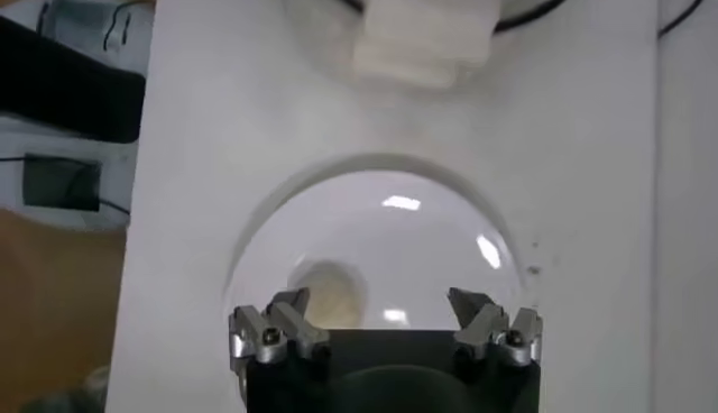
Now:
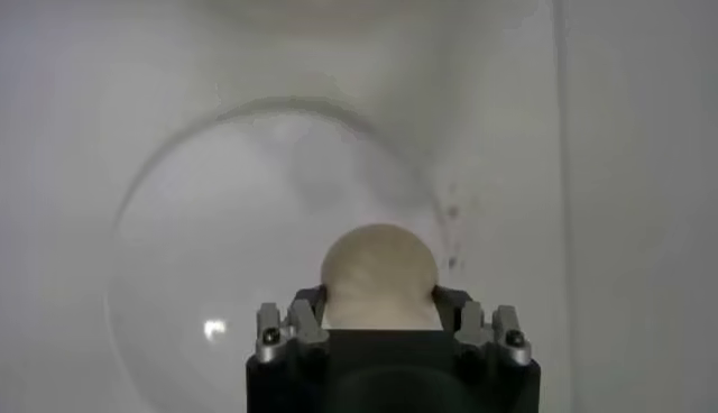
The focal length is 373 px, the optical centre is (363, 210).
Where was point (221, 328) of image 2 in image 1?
hidden
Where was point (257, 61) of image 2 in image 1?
[351, 159]
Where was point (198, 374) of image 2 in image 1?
out of view
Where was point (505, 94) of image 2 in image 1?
[564, 197]
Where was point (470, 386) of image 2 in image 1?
on the gripper
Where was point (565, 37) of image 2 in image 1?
[626, 146]
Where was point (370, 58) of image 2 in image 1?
[446, 161]
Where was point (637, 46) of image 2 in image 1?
[696, 165]
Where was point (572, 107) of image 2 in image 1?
[627, 211]
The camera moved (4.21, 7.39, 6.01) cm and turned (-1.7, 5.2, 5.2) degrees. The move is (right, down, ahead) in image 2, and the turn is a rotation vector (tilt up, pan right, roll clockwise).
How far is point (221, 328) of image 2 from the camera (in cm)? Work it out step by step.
Match in image 1: hidden, so can't triangulate
Depth ≈ 32.0 cm
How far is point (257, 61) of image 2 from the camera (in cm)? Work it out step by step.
Match in image 1: (351, 159)
Lens distortion: small
Without the rotation = (351, 159) rotated by (1.7, -5.2, -5.2) degrees = (312, 150)
Disparity in y = 150 − 61 = 89 px
Pixels from centre = 150 − 210 = -60 px
Depth = (focal length × move down − pixels from centre × move ahead) / disparity = (373 × 7.39 − (-60) × 6.01) / 89 = (2756.47 − (-360.6)) / 89 = 3117.07 / 89 = 35.0 cm
